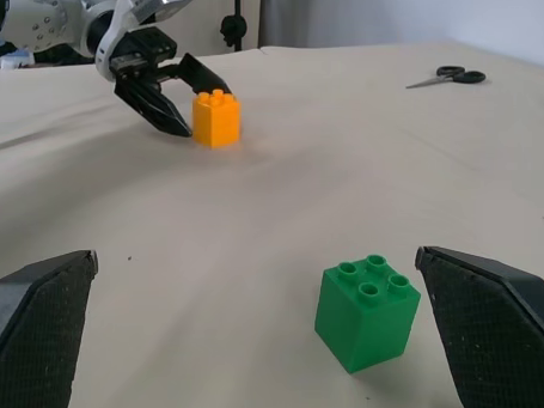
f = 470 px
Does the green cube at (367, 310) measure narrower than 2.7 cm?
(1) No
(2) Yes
1
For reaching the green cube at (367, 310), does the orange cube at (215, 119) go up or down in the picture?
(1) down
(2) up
1
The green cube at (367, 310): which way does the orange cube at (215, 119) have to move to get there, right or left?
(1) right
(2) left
1
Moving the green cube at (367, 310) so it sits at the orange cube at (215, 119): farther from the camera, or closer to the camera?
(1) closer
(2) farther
2
